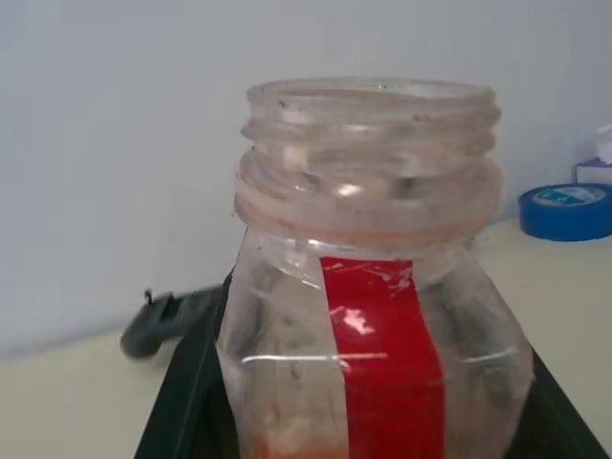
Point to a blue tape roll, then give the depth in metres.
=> (566,211), 0.501 m
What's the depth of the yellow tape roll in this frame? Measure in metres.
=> This photo doesn't show any yellow tape roll.
